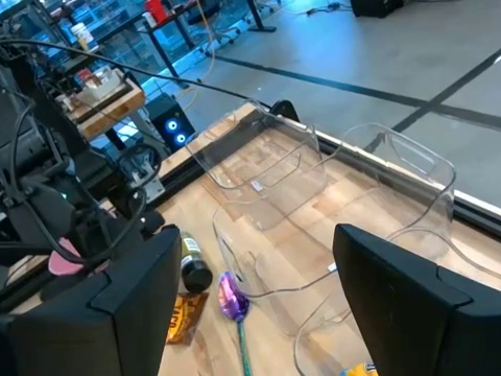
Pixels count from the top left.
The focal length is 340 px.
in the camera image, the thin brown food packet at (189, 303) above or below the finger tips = below
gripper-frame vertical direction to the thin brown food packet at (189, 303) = down
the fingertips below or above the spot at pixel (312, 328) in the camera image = above
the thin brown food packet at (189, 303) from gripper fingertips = 0.43 metres
